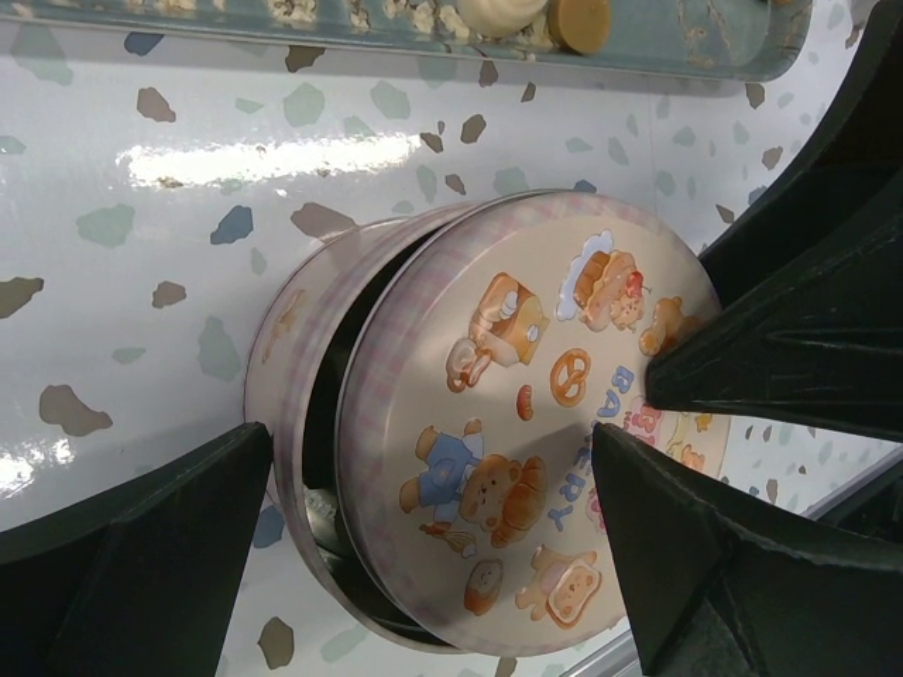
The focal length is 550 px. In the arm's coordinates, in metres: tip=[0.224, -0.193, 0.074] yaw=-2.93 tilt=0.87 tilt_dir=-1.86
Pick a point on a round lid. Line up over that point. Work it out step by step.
Round lid: at (515, 334)
Where the gripper would land: (430, 433)
Gap right in the picture ≈ 0.015 m
Gap up in the picture ≈ 0.027 m
Picture right, in the arm's axes = (cos(yaw), sin(yaw)) = (cos(-2.93), sin(-2.93)) = (-0.978, -0.210)
Picture up, in the arm's axes = (-sin(yaw), cos(yaw)) = (0.210, -0.978)
Move = gap right × picture right + gap up × picture up = 0.015 × (-0.978, -0.210) + 0.027 × (0.210, -0.978) = (-0.009, -0.030) m
Target = tip + move = (0.224, -0.193) + (-0.009, -0.030) = (0.215, -0.223) m
Distance to move = √((-0.009)² + (-0.030)²) = 0.031 m
Lined up before moving (within 0.02 m)? 0.031 ≥ 0.02, so no
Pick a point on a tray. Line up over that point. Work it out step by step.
Tray: at (700, 38)
Where the gripper would land: (430, 433)
Gap right in the picture ≈ 0.178 m
Gap up in the picture ≈ 0.160 m
Picture right, in the arm's axes = (cos(yaw), sin(yaw)) = (cos(-2.93), sin(-2.93)) = (-0.978, -0.210)
Picture up, in the arm's axes = (-sin(yaw), cos(yaw)) = (0.210, -0.978)
Move = gap right × picture right + gap up × picture up = 0.178 × (-0.978, -0.210) + 0.160 × (0.210, -0.978) = (-0.140, -0.194) m
Target = tip + move = (0.224, -0.193) + (-0.140, -0.194) = (0.084, -0.387) m
Distance to move = √((-0.140)² + (-0.194)²) = 0.239 m
Lined up before moving (within 0.02 m)? 0.239 ≥ 0.02, so no
